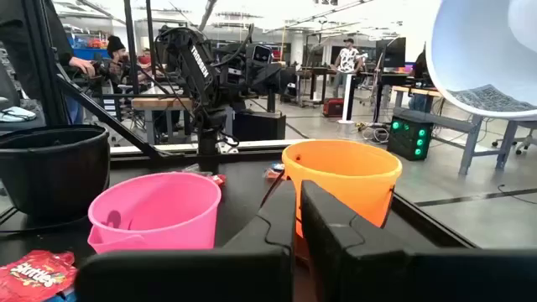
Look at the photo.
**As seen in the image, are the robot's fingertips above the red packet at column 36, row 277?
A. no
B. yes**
B

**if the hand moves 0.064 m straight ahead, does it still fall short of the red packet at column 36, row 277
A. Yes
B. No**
A

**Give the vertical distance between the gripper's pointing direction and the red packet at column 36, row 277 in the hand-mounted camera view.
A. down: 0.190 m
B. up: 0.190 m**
A

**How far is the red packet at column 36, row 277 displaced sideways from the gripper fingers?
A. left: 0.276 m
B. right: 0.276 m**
A

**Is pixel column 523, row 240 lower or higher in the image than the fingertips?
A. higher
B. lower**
B

